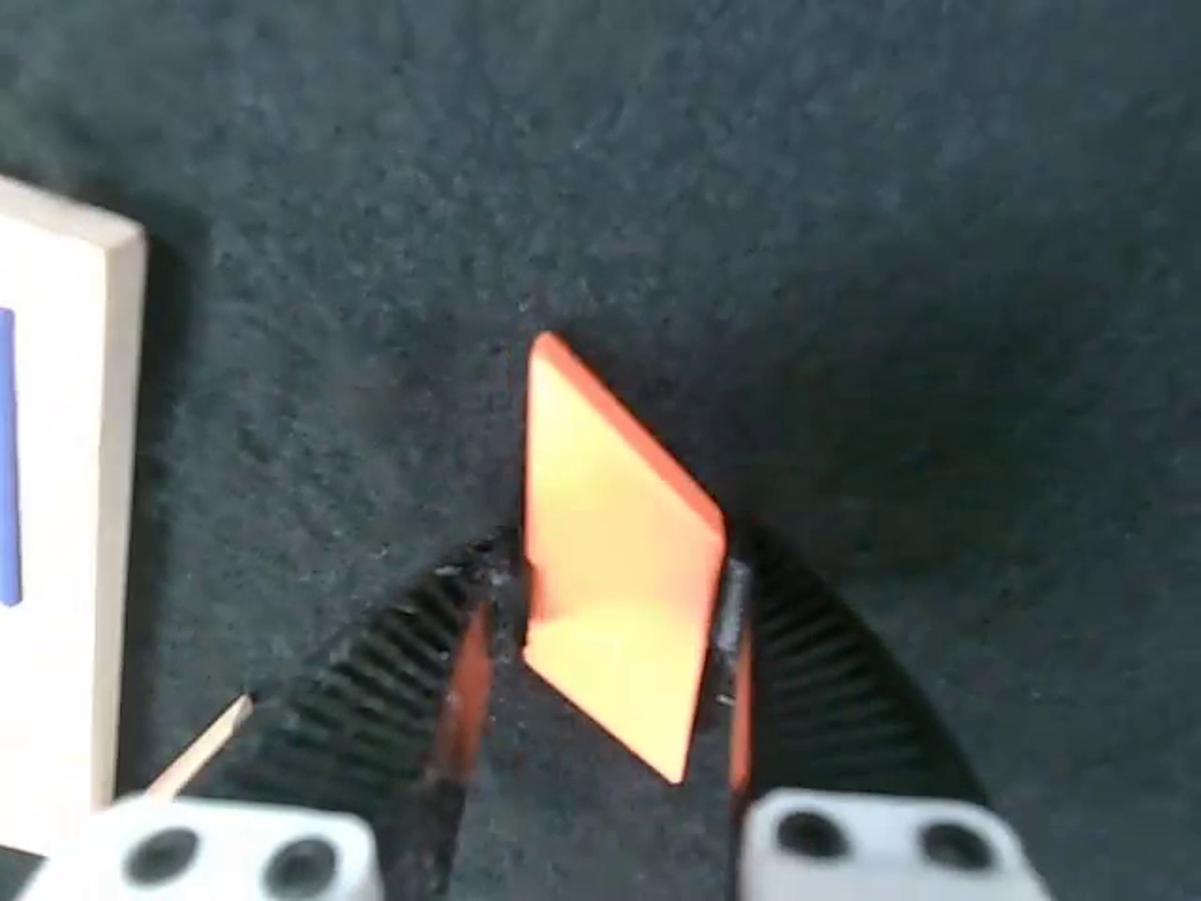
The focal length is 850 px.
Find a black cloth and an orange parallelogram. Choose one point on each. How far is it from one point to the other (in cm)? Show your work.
Black cloth: pixel (869, 244), depth ≈ 10.3 cm
Orange parallelogram: pixel (623, 534), depth ≈ 11.8 cm
Difference across the image ≈ 4.7 cm
Depth difference = 11.8 - 10.3 = 1.5 cm
Distance = √(difference across the image² + depth difference²) = √(4.7² + 1.5²) = 4.9 cm
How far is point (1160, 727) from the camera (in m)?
0.15
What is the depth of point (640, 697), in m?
0.14
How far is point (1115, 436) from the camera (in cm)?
11.6
